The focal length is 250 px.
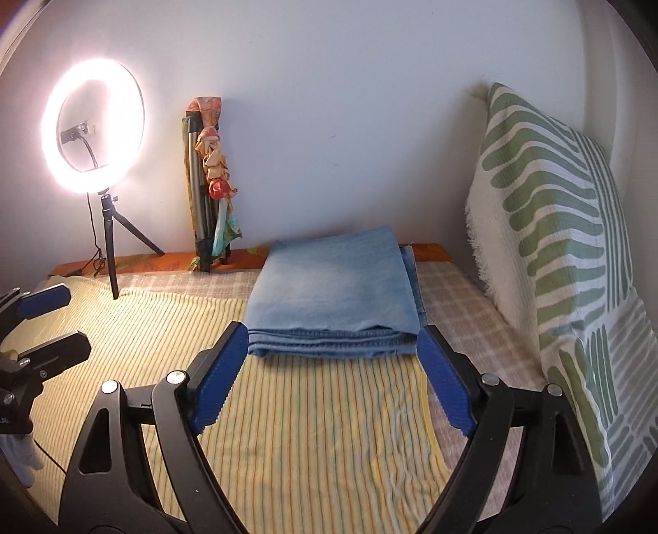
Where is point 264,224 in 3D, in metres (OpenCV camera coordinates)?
(-0.144, -0.074, 0.515)

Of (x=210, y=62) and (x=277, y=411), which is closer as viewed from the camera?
(x=277, y=411)

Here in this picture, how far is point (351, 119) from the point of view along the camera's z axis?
1.412 ft

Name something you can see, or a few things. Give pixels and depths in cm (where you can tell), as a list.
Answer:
- blue pants (335,288): 38.0 cm
- lit ring light (93,130)

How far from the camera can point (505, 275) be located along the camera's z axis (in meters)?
0.408

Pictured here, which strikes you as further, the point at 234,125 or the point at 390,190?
the point at 390,190

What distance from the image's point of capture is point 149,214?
0.437 meters

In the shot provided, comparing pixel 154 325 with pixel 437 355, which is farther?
pixel 154 325

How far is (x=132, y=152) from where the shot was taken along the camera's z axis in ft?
1.139

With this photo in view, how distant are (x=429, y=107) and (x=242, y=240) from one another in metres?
0.496

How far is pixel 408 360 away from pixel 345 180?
0.356m

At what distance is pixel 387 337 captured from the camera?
0.312 meters

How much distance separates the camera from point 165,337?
1.040ft

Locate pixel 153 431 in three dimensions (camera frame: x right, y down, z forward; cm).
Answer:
(-22.0, 20.9, 19.8)

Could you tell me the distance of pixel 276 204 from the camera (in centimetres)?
49.5

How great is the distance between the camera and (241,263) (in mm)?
493

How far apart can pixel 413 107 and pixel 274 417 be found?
0.578m

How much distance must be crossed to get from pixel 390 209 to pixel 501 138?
0.308 metres
